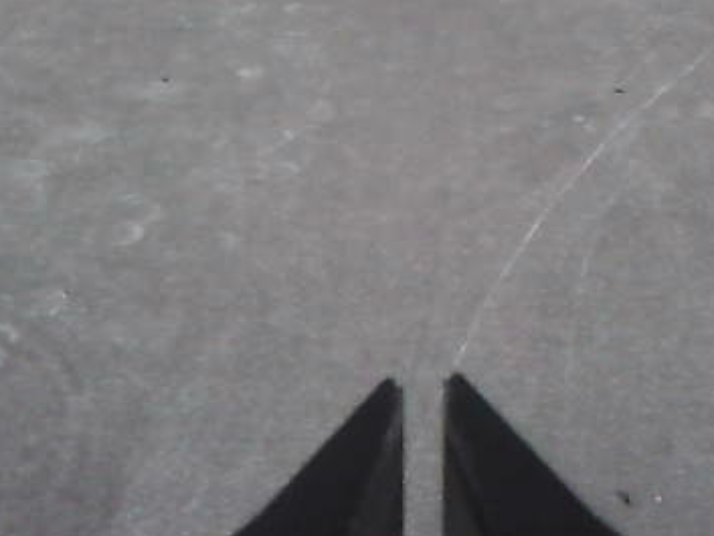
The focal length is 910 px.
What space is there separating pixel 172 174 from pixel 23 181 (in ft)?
0.189

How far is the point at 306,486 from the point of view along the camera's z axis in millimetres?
95

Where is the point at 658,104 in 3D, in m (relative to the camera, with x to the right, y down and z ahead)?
(0.150, -0.082, 0.442)

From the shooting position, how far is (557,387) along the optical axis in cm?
29.0

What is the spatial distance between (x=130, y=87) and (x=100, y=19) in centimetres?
8.4

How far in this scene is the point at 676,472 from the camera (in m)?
0.265

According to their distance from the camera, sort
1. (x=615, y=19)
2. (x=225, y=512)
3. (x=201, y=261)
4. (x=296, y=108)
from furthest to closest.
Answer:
(x=615, y=19), (x=296, y=108), (x=201, y=261), (x=225, y=512)

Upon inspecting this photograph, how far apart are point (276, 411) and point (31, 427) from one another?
0.227 ft

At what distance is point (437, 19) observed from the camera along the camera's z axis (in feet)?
1.691

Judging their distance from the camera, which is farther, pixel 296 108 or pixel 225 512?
pixel 296 108

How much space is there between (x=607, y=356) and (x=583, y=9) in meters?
0.303

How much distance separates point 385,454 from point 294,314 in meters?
0.215

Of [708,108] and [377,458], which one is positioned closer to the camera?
[377,458]

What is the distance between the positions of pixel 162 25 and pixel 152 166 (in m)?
0.144

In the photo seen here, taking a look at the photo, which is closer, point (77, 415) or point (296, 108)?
point (77, 415)

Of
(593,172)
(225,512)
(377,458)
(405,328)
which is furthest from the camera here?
(593,172)

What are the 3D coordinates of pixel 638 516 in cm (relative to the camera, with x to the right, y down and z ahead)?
(7.7, 6.8, 25.2)

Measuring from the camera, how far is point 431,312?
1.039ft

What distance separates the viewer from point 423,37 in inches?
19.47

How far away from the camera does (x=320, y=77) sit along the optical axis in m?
0.453

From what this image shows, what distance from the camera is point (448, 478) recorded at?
0.110 meters

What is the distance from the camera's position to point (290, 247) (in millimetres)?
344

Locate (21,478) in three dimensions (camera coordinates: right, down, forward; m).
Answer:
(-0.091, 0.056, 0.261)
